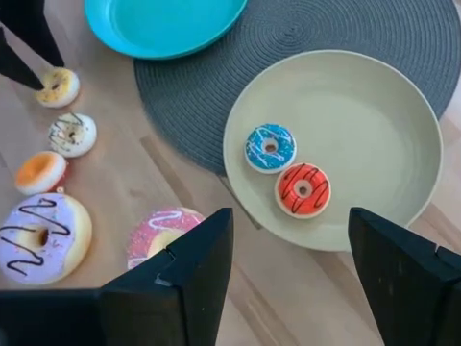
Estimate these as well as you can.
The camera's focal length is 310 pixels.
> Tell me if the tiny orange-frosted donut at 303,188 would slide into a 20 millimetres opening without touching the sides. Answer yes or no.
No
> What's the length of the vector from the blue donut at 271,137 to the beige plate at 353,111 (mm)? Roughly is fine. Say it as you would aloud.
Ninety millimetres
> How far is the pink donut at 170,221 from the tiny orange-frosted donut at 303,188 (mm)? Roughly is fine. Say it as you would aloud.
One hundred twenty millimetres
> Give me the width of the blue donut at 271,137, please. In mm, please. Roughly is fine. Say it as you would aloud.
Forty-eight millimetres
